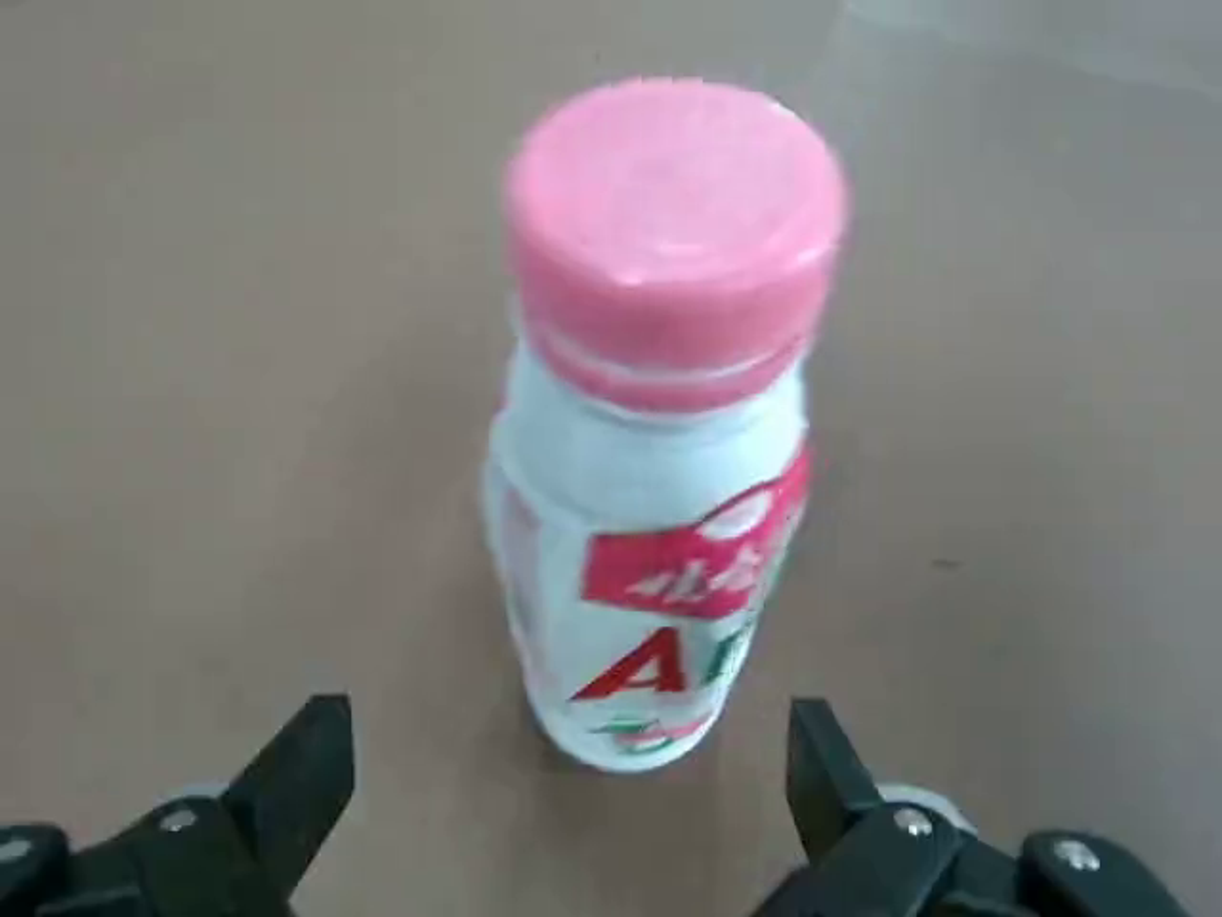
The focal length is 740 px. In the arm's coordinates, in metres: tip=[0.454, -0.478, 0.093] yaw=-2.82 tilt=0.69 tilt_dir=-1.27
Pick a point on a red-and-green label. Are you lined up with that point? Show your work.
Red-and-green label: at (659, 575)
Going straight down, the gripper lands at: (588, 787)
Offset right in the picture ~ 0.015 m
Offset up in the picture ~ 0.009 m
Picture right, in the arm's axes = (cos(yaw), sin(yaw)) = (cos(-2.82), sin(-2.82)) = (-0.949, -0.316)
Picture up, in the arm's axes = (-sin(yaw), cos(yaw)) = (0.316, -0.949)
Move = offset right * picture right + offset up * picture up = 0.015 * (-0.949, -0.316) + 0.009 * (0.316, -0.949) = (-0.011, -0.013) m
New position = tip + move = (0.454, -0.478) + (-0.011, -0.013) = (0.443, -0.491) m
Distance to move = sqrt((-0.011)**2 + (-0.013)**2) = 0.017 m
Lined up (within 0.02 m)? 0.017 < 0.02, so yes
